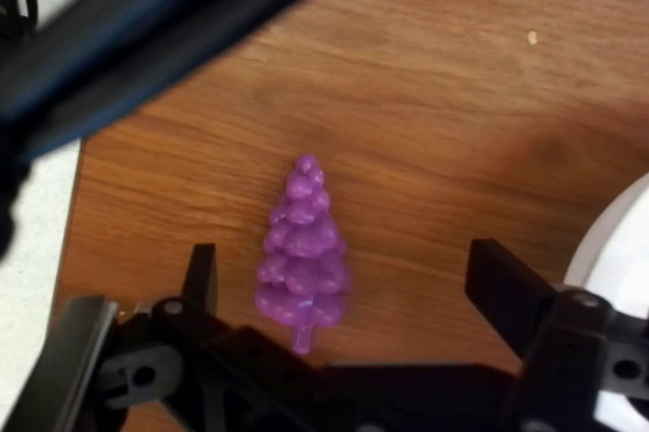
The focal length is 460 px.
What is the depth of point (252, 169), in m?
0.216
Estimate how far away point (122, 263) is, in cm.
22.4
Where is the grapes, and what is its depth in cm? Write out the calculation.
Location: (303, 249)
Edge pixels: (263, 248), (344, 260)
Apparent size = sqrt((344 - 263)**2 + (260 - 248)**2) = 82 px
Real size ~ 3.3 cm
Depth = focal length * real size / apparent size = 460 * 3.3 / 82 = 18.5 cm
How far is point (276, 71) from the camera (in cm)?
20.8
